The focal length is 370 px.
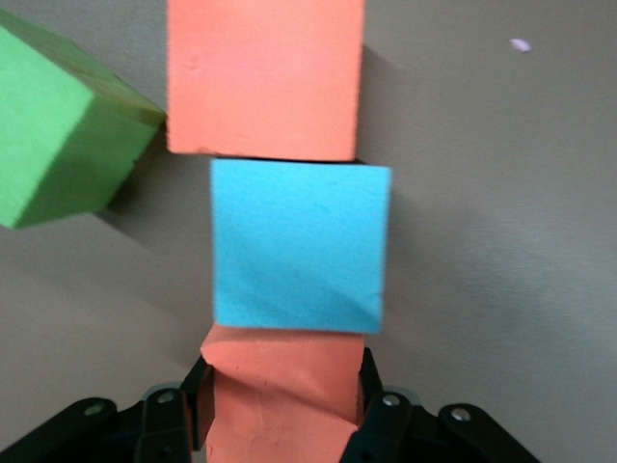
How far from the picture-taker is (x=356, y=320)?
13.2 centimetres

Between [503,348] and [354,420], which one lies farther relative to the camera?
[503,348]

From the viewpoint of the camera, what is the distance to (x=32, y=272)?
0.20 m

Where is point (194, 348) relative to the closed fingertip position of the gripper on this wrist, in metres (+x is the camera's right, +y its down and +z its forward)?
(-0.054, -0.001, 0.039)

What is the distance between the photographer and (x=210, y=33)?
0.12 m

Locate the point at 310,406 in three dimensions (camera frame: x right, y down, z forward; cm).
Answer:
(0.0, 6.4, 14.0)

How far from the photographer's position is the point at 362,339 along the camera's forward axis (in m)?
0.14

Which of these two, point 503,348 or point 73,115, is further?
point 503,348

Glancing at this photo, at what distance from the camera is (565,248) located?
18.6cm

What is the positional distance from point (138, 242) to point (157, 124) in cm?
6.1

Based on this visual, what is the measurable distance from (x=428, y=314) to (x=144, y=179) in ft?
0.53

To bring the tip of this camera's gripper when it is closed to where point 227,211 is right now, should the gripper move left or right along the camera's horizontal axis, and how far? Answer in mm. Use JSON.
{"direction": "left", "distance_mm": 18}

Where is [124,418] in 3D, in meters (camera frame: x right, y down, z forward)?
(-0.056, 0.055, 0.111)

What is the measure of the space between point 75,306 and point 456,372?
209mm

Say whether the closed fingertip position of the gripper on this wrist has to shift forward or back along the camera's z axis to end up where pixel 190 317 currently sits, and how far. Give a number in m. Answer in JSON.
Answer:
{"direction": "forward", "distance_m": 0.036}

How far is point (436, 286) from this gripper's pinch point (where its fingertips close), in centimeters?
8.7

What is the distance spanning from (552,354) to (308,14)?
0.661ft

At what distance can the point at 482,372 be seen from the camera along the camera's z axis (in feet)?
0.66

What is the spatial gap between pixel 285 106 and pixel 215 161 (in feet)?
0.10

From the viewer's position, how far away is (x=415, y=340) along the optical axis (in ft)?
0.65

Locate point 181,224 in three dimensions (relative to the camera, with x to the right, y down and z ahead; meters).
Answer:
(-0.066, -0.006, 0.191)

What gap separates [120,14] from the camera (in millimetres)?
173

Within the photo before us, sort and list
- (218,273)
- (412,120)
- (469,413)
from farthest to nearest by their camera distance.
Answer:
(412,120) → (218,273) → (469,413)

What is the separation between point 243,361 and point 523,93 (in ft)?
0.56

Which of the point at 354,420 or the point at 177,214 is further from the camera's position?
the point at 177,214

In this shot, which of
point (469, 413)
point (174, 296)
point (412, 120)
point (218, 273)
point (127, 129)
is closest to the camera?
point (469, 413)

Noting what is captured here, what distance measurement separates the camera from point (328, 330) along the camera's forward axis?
13.4cm
